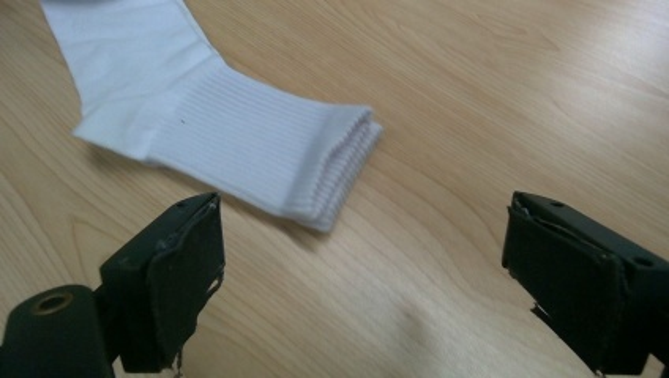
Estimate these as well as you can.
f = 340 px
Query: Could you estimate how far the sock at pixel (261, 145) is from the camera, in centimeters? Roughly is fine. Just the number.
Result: 19
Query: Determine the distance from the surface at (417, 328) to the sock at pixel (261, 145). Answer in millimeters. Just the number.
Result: 120
